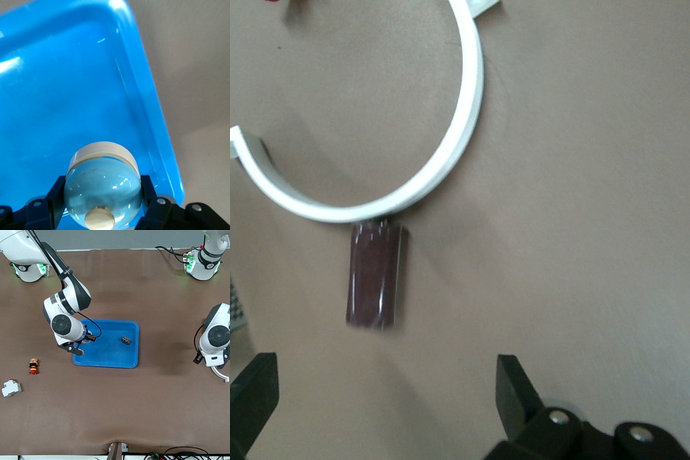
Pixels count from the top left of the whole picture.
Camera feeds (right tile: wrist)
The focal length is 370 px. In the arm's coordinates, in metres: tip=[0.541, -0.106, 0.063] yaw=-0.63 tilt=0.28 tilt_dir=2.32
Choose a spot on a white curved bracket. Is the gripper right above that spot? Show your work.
White curved bracket: at (429, 180)
Going straight down, the gripper lands at: (424, 329)
Offset right in the picture ≈ 0.010 m
Offset up in the picture ≈ 0.089 m
Picture right, in the arm's axes = (cos(yaw), sin(yaw)) = (cos(-0.63), sin(-0.63)) = (0.808, -0.589)
Picture up, in the arm's axes = (-sin(yaw), cos(yaw)) = (0.589, 0.808)
Move = offset right * picture right + offset up * picture up = 0.010 * (0.808, -0.589) + 0.089 * (0.589, 0.808) = (0.061, 0.066) m
New position = tip + move = (0.541, -0.106) + (0.061, 0.066) = (0.602, -0.040) m
Distance to move = sqrt(0.061^2 + 0.066^2) = 0.090 m
Lined up (within 0.02 m)? 0.090 >= 0.02, so no
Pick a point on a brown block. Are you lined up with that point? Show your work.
Brown block: at (376, 275)
Going straight down, the gripper lands at: (424, 329)
Offset right in the picture ≈ -0.024 m
Offset up in the picture ≈ 0.036 m
Picture right, in the arm's axes = (cos(yaw), sin(yaw)) = (cos(-0.63), sin(-0.63)) = (0.808, -0.589)
Picture up, in the arm's axes = (-sin(yaw), cos(yaw)) = (0.589, 0.808)
Move = offset right * picture right + offset up * picture up = -0.024 * (0.808, -0.589) + 0.036 * (0.589, 0.808) = (0.002, 0.043) m
New position = tip + move = (0.541, -0.106) + (0.002, 0.043) = (0.543, -0.063) m
Distance to move = sqrt(0.002^2 + 0.043^2) = 0.043 m
Lined up (within 0.02 m)? 0.043 >= 0.02, so no
